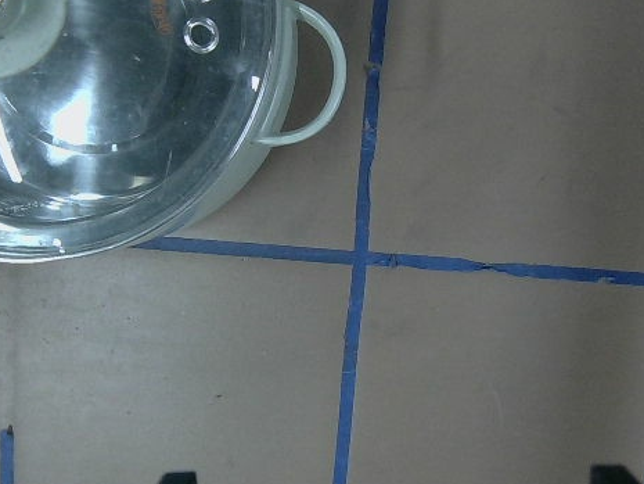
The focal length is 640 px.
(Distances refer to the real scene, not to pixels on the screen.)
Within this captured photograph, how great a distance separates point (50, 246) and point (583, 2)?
37.0 centimetres

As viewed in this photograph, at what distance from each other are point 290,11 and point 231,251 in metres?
0.19

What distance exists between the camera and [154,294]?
0.46m

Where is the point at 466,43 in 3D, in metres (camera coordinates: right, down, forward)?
(0.099, -0.136, 0.435)

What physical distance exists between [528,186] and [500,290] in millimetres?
77

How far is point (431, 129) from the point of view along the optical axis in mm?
443

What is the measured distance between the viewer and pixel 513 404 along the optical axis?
46.9cm

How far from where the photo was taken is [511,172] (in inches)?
17.57

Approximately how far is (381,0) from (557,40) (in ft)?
0.41

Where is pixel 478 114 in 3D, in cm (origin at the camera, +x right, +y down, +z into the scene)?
(10.9, -8.9, 44.1)

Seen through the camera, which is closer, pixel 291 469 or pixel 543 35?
pixel 543 35

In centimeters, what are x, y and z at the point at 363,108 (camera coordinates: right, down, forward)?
(2.9, -9.2, 44.2)

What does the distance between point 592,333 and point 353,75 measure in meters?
0.25

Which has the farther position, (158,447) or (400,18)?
(158,447)

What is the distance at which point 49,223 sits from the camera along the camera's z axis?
335 millimetres

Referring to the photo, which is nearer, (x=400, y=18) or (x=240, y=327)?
(x=400, y=18)

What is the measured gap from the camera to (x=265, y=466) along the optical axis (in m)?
0.48

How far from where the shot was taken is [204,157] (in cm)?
32.0

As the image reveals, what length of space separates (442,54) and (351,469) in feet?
1.01

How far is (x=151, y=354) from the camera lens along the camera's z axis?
467 millimetres

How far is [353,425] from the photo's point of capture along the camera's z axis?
47.3cm
